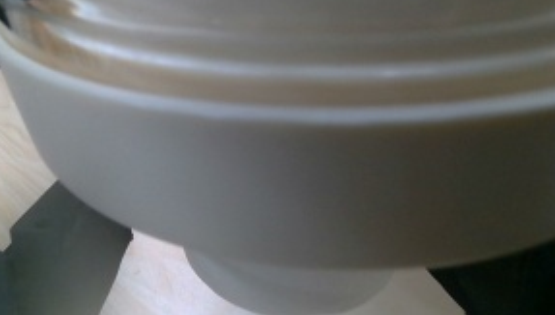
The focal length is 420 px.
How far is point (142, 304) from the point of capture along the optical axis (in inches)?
8.95

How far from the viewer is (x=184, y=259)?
0.254 metres

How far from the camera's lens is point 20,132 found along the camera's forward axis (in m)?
0.368

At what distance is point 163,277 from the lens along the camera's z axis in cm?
24.3

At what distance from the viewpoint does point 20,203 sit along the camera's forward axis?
0.949ft

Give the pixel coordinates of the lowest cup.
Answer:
(291,286)

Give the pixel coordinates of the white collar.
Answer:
(306,198)
